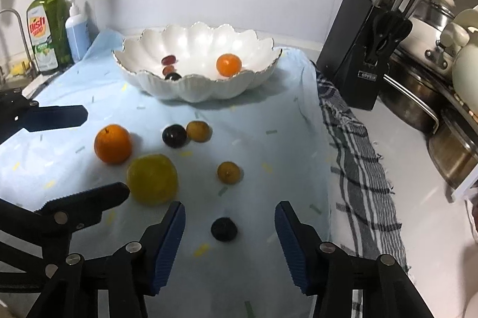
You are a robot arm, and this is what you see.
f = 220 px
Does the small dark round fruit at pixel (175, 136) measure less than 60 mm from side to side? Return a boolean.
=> True
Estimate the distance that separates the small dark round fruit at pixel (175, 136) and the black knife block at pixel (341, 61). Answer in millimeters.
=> About 312 mm.
